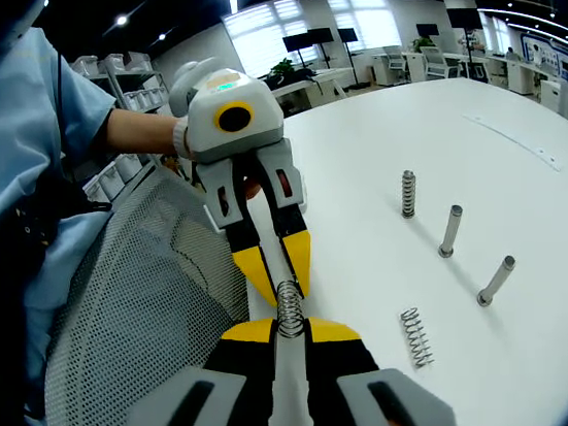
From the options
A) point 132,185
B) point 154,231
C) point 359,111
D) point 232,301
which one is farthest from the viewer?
point 132,185

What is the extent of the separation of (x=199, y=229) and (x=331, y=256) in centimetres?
19.8

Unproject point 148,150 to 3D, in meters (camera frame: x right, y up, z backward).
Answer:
(-0.196, 0.092, -0.263)

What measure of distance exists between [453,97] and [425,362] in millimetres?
773

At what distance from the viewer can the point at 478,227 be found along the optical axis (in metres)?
0.178

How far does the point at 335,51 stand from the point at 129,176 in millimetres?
4332

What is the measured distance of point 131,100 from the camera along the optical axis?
5.293 ft

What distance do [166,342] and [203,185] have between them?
0.161m

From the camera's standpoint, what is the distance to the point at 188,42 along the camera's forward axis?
3.078 metres

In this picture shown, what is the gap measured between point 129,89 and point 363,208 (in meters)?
3.227

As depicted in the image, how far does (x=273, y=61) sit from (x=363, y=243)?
4.578 meters

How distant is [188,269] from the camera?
260 mm

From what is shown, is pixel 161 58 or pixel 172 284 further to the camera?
pixel 161 58

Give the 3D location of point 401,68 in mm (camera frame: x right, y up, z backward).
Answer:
(2084, 2630, -2874)

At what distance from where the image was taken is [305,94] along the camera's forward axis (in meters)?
2.512

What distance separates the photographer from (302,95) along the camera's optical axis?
8.595ft

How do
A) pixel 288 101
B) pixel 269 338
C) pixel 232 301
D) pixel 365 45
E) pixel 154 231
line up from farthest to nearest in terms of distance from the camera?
pixel 365 45 → pixel 288 101 → pixel 232 301 → pixel 154 231 → pixel 269 338

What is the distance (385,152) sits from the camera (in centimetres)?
36.1

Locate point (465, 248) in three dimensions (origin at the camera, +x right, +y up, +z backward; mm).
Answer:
(193, -36, -171)

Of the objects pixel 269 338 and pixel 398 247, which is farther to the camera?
pixel 398 247

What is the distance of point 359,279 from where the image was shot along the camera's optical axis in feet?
0.664

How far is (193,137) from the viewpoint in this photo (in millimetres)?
148

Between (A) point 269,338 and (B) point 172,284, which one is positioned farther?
(B) point 172,284
